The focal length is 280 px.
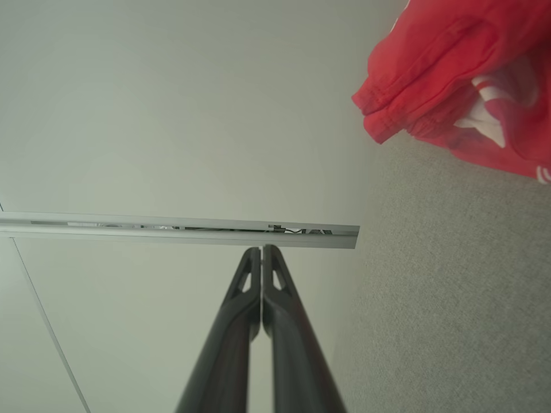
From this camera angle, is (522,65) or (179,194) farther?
(179,194)

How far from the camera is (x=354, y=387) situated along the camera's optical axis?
372 mm

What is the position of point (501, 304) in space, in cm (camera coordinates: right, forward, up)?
(13.5, 16.7, -5.8)

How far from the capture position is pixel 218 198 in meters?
0.722

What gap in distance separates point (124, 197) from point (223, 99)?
355mm

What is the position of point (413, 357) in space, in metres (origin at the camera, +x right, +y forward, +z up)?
(0.122, 0.245, -0.134)

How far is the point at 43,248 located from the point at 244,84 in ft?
2.334

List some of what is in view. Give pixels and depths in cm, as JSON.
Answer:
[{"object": "garment", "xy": [495, 85], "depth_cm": 16.4}]

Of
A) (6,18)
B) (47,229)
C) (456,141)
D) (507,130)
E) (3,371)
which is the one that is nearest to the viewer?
(507,130)

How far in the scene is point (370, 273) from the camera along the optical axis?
370mm

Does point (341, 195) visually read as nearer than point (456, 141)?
No

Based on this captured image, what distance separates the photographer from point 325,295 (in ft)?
2.694

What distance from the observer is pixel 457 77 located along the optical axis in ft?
0.569

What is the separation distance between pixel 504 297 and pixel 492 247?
0.031m

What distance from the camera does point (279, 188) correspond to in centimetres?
71.5

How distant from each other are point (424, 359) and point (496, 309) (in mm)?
88

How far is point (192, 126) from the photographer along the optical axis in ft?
2.177

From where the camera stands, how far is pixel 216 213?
735 millimetres
